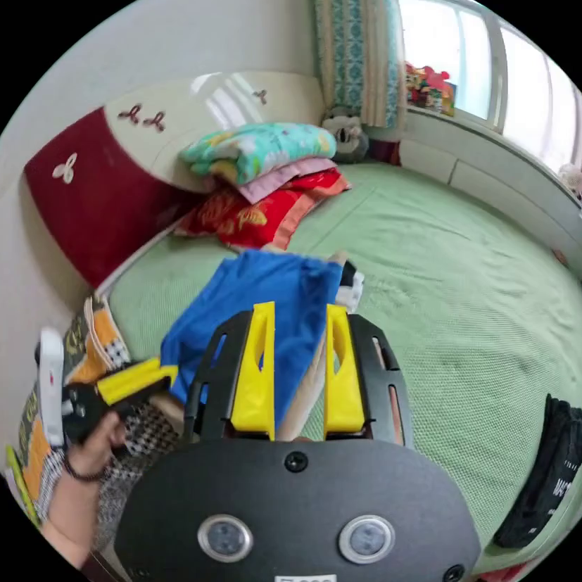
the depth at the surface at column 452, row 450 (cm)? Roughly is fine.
20 cm
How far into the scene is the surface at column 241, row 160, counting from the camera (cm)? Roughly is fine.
48 cm
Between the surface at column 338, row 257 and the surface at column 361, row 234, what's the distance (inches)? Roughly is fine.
12 in
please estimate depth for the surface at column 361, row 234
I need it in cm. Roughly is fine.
59 cm
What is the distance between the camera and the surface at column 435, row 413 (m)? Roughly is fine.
0.25 m
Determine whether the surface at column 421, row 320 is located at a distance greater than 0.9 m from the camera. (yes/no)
no
